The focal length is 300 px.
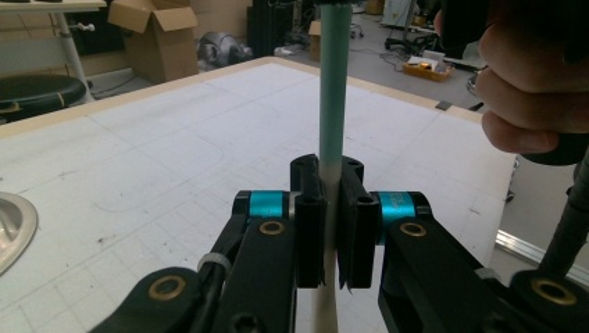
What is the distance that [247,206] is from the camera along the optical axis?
85mm

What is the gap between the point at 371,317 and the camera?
0.205m

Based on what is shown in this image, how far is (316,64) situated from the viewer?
9.421 feet

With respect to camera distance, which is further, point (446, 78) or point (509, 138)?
point (446, 78)

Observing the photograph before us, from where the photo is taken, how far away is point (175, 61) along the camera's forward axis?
84.40 inches

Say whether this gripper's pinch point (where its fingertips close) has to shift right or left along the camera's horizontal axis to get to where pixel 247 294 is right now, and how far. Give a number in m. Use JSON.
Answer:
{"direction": "left", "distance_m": 0.018}

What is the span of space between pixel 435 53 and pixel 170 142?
314.1 centimetres

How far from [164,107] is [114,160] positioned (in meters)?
0.146

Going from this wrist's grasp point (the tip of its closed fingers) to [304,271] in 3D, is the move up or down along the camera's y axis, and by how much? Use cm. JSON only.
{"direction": "down", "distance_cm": 2.1}

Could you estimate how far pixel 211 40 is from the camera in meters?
2.443

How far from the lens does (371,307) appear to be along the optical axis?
21.1 cm

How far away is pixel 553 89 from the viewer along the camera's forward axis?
11.1 cm

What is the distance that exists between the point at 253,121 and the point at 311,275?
0.373m

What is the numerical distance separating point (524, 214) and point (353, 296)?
139.5cm

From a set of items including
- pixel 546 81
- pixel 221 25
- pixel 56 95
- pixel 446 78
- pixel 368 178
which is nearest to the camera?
pixel 546 81

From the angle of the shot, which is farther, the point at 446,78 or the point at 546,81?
the point at 446,78

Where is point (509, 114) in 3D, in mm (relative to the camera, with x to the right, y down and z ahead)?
(91, -22, 127)

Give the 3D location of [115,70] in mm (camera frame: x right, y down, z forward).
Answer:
(-1447, -781, 2424)

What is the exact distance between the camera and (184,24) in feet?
6.575

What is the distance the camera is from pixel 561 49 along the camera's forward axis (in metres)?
0.104

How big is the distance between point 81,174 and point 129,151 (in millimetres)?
55

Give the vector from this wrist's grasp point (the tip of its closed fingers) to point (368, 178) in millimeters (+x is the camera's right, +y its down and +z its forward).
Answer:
(73, 6, 225)

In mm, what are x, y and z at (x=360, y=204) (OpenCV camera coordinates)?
(17, 10, 78)

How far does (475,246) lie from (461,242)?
12 millimetres

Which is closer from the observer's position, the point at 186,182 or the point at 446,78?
the point at 186,182

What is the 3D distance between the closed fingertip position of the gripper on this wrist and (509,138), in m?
0.090

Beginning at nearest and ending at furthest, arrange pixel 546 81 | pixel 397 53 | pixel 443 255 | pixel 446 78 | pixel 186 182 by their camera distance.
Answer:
1. pixel 443 255
2. pixel 546 81
3. pixel 186 182
4. pixel 446 78
5. pixel 397 53
